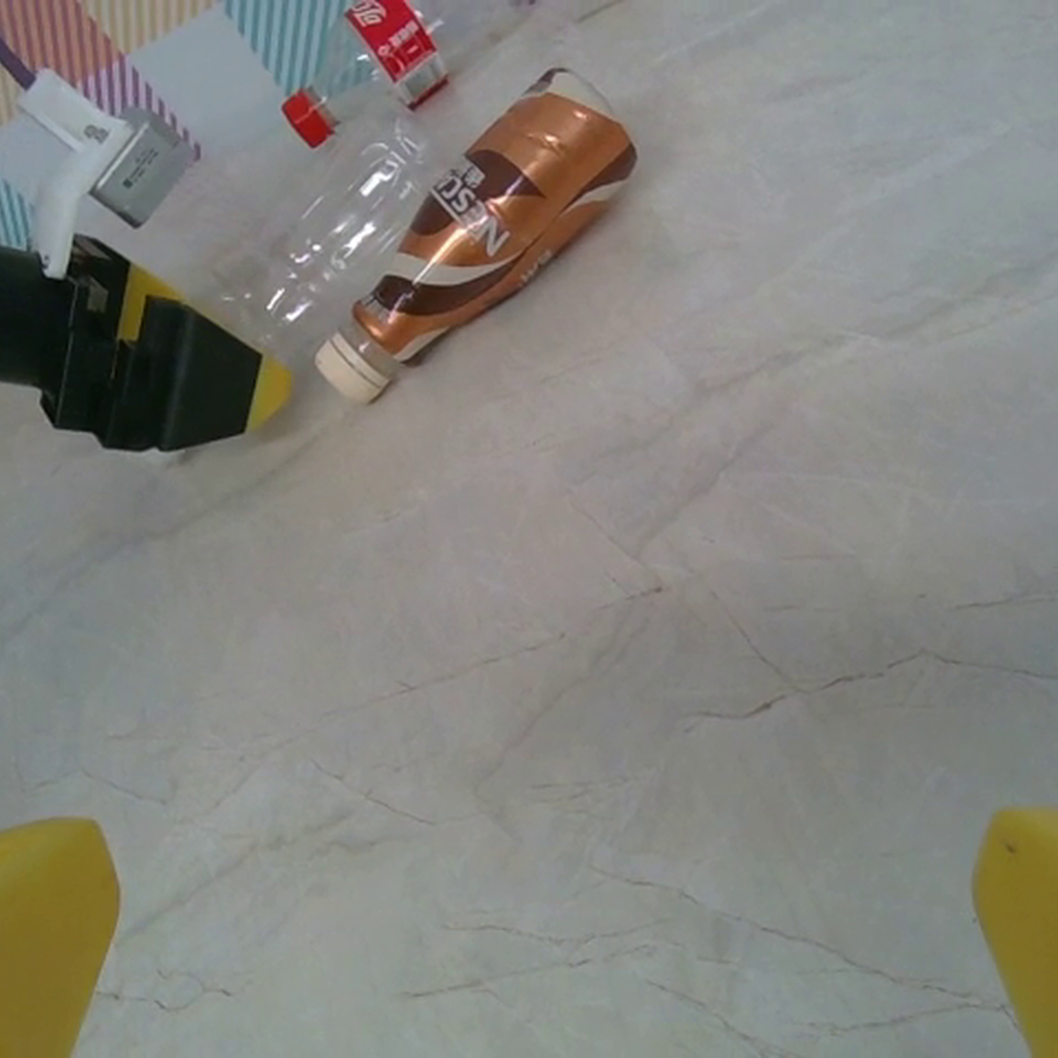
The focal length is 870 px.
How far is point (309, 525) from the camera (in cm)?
38.0
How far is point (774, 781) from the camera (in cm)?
23.9
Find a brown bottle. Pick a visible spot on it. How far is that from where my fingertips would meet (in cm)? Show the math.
Where the fingertips would meet: at (541, 858), depth ≈ 9.3 cm
Brown bottle: at (554, 159), depth ≈ 34.9 cm
Ahead = object depth - fingertip depth = 34.9 - 9.3 = 25.6 cm
Right of the fingertips ≈ 0.9 cm
Down from the fingertips ≈ -18.6 cm
Straight-line distance = √(ahead² + right² + down²) = √(25.6² + 0.9² + (-18.6)²) = 31.7 cm
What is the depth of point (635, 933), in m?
0.235
